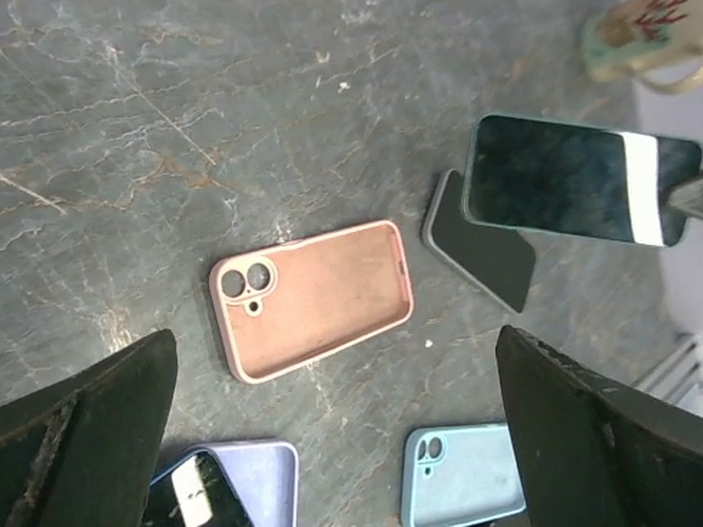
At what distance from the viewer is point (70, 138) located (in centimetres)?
27.8

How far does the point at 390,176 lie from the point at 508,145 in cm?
9.9

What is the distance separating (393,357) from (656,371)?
465mm

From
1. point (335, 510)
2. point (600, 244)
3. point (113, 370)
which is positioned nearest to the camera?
point (113, 370)

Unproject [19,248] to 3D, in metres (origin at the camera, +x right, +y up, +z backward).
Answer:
(-0.157, 0.007, -0.260)

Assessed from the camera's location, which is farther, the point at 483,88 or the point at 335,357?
the point at 483,88

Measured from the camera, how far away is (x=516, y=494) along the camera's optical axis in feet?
1.618

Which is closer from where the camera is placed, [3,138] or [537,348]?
[537,348]

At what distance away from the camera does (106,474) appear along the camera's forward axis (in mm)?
105

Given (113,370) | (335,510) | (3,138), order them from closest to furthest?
1. (113,370)
2. (3,138)
3. (335,510)

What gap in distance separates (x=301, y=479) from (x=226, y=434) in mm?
63

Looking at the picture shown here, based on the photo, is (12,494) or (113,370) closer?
(12,494)

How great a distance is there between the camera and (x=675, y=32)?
0.556 m

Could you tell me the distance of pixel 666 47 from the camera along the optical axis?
1.861 ft

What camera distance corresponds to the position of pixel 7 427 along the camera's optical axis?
3.23 inches

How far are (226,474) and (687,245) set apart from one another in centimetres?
70.8

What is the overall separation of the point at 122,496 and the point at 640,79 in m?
0.658

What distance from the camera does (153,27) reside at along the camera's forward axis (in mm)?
311

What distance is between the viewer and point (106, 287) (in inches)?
11.23

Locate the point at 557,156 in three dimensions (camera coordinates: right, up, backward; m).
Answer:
(0.129, 0.067, -0.353)

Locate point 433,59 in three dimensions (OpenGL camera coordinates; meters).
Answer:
(0.067, 0.168, -0.465)

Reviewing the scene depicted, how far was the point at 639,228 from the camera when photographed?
0.358m

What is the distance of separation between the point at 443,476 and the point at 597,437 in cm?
37.2
